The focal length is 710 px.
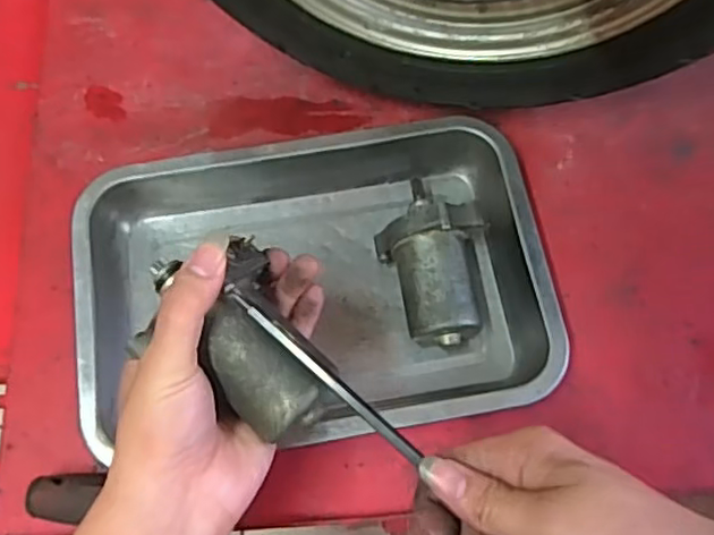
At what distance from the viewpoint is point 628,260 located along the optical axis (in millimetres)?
526

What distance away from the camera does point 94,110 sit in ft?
1.878

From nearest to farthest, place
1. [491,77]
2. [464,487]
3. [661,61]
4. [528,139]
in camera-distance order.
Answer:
[464,487], [661,61], [491,77], [528,139]

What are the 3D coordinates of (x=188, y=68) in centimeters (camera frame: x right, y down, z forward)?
(-13.7, -16.2, 58.4)

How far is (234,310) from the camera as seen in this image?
1.107 feet

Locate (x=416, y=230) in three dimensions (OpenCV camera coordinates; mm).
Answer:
(40, -24, 475)

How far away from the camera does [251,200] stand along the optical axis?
21.11 inches

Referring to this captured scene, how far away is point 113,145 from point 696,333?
45.7 centimetres

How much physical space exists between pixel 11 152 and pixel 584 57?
1.425 feet

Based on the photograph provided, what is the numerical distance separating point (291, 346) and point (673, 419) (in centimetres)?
29.3

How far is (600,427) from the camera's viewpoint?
1.563 ft

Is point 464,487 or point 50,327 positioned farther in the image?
point 50,327

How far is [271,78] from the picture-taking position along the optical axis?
0.581 metres

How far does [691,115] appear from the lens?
1.840 ft

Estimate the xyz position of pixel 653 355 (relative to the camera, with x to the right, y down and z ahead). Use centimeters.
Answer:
(20.7, 6.1, 50.0)

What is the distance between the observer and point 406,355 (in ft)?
1.637

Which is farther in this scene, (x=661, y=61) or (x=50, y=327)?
(x=50, y=327)

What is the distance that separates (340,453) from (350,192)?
0.194m

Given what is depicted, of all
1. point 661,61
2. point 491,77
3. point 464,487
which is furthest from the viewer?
point 491,77

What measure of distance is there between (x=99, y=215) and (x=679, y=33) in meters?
0.399

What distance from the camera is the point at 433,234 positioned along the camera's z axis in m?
0.477

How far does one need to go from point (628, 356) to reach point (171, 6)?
1.503ft
